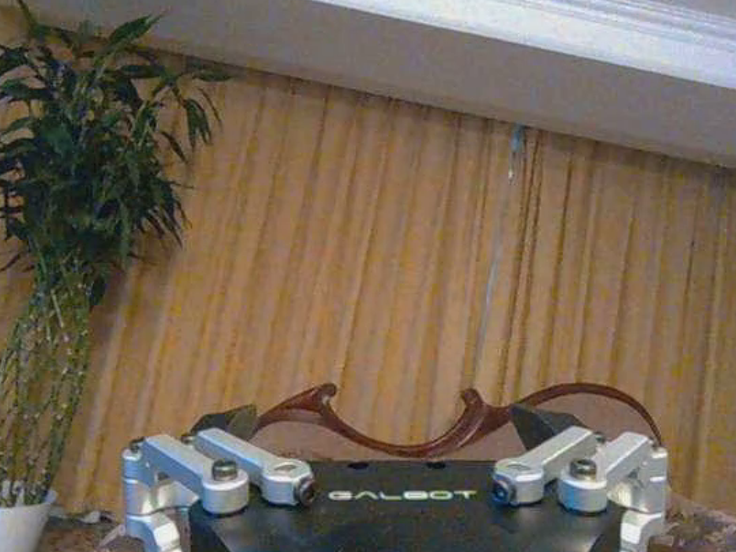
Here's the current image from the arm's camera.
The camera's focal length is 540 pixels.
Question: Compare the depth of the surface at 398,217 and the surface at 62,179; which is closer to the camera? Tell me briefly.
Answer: The surface at 62,179 is closer.

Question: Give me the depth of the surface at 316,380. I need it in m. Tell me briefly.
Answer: About 2.53 meters from the camera.

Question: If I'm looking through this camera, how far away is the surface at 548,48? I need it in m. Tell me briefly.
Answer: It's roughly 2.01 meters from the lens.

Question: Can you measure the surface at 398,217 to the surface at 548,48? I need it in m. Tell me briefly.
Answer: About 1.01 meters.

